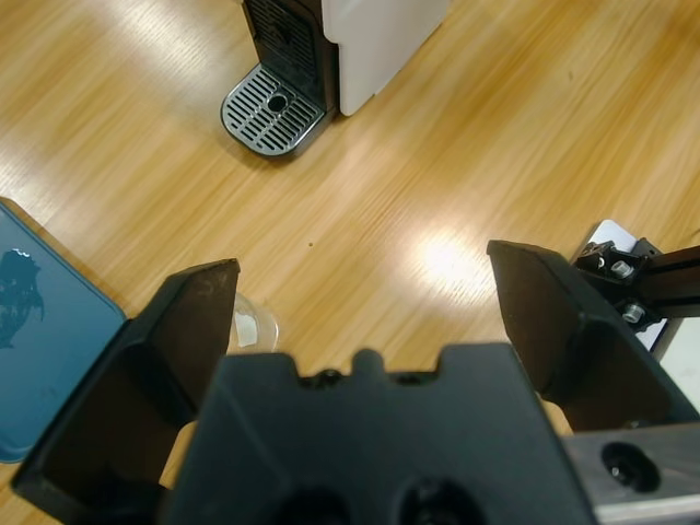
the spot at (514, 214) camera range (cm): 33.8
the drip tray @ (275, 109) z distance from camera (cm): 31.2
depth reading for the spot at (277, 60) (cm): 29.3
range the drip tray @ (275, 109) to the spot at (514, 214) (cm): 26.3
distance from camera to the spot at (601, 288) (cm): 30.7
